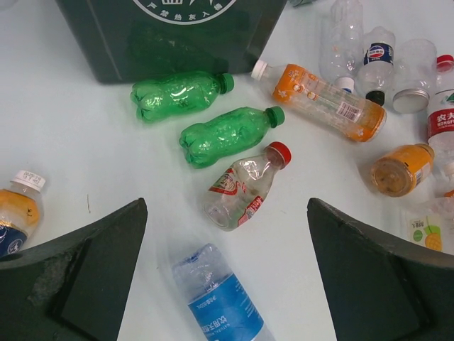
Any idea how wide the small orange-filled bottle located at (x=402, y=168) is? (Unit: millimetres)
about 57 mm

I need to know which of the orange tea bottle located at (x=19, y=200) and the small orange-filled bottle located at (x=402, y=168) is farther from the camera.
the small orange-filled bottle

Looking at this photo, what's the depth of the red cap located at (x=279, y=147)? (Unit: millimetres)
about 401 mm

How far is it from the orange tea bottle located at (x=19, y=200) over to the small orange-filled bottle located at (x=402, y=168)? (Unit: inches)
about 19.2 in

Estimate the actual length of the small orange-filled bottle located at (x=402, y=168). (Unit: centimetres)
about 10.6 cm

